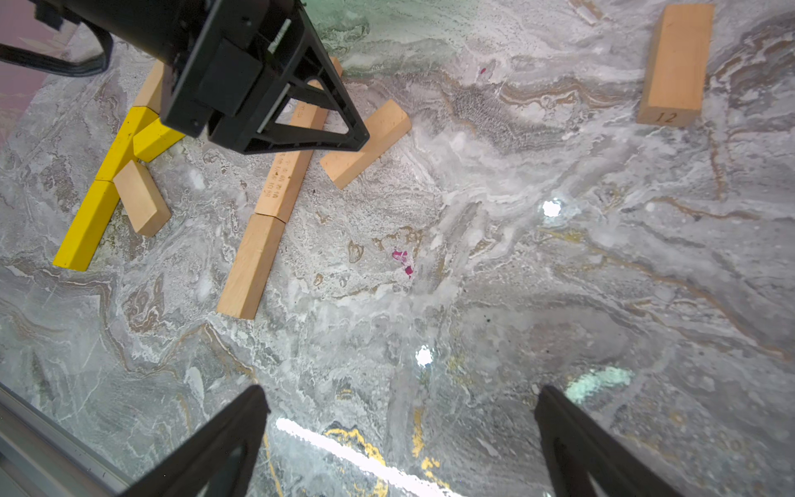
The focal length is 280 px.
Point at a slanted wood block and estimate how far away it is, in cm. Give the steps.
Pixel: (387, 125)
Opposite edges: (329, 176), (403, 111)
Size in pixels = sqrt((403 - 329)**2 + (176 - 111)**2) = 98 px
Physical size ~ 7.5 cm
Distance = focal length * physical size / size in pixels = 280 * 7.5 / 98 = 21.4 cm
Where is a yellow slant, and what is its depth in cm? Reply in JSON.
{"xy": [84, 235], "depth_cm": 28.6}
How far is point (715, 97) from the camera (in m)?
0.169
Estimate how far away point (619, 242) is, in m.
0.161
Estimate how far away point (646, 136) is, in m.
0.173
